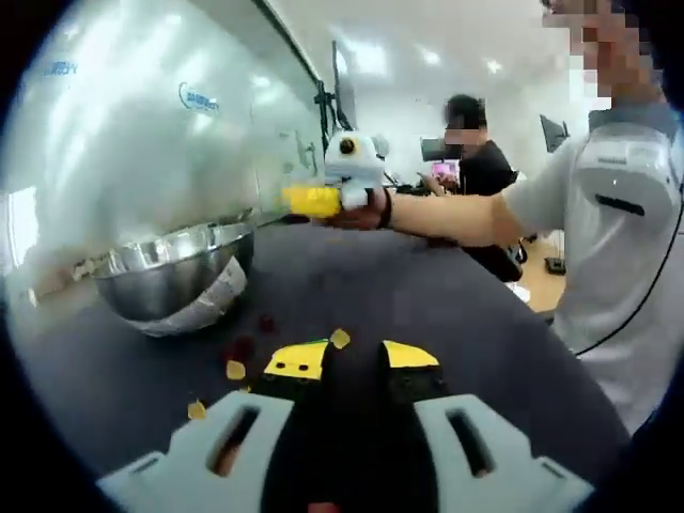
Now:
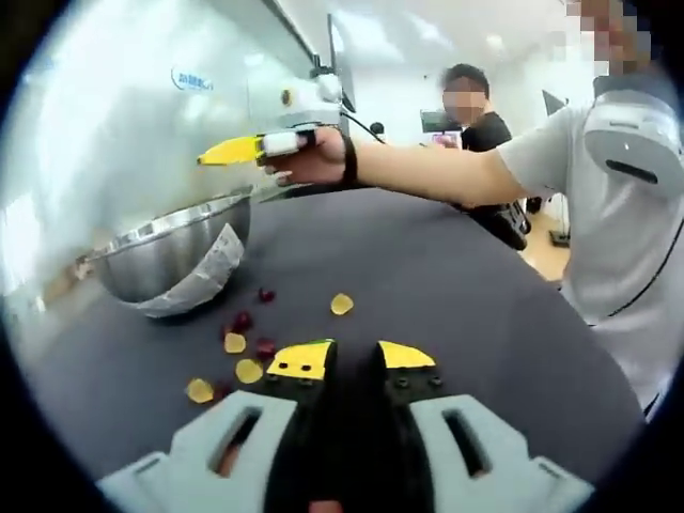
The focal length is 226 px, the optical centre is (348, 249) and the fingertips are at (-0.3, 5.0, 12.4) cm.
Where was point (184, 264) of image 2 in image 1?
[189, 291]
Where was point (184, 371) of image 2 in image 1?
[185, 391]
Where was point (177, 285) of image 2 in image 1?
[182, 311]
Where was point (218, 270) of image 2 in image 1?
[222, 299]
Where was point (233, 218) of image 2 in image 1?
[238, 250]
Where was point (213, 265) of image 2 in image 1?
[218, 295]
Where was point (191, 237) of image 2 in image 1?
[198, 267]
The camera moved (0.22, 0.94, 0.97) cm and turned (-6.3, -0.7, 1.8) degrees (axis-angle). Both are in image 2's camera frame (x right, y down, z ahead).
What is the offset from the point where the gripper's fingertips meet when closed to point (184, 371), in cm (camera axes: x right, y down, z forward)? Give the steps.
Match in image 1: (185, 391)
Lens distortion: too large to triangulate
Estimated depth: about 11.5 cm
Right of the camera: about -12.1 cm
Down from the camera: about 9.0 cm
From the fingertips = (right, down, depth) - fingertips = (-12.1, 9.0, 11.5) - (-0.3, 5.0, 12.4) = (-11.8, 4.0, -0.9) cm
If I closed now, would that point be between the fingertips? no
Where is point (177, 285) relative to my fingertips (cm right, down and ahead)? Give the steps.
Match in image 1: (182, 311)
Lens distortion: significant, but it mostly cancels in the depth
Without the rotation = (182, 311) rotated by (6.3, 0.7, -1.8) degrees = (192, 289)
Parallax in x = 192 - 177 = 15 px
Pixels from centre = 192 - 348 = -156 px
Depth = (focal length * move right - pixels from centre * move ahead) / parallax = (226 * 0.22 - (-156) * 0.97) / 15 = (49.72 - (-151.32)) / 15 = 201.04 / 15 = 13.4 cm
Right of the camera: about -13.0 cm
Down from the camera: about 2.8 cm
From the fingertips = (right, down, depth) - fingertips = (-13.0, 2.8, 13.4) - (-0.3, 5.0, 12.4) = (-12.7, -2.2, 1.0) cm
If I closed now, would that point be between the fingertips? no
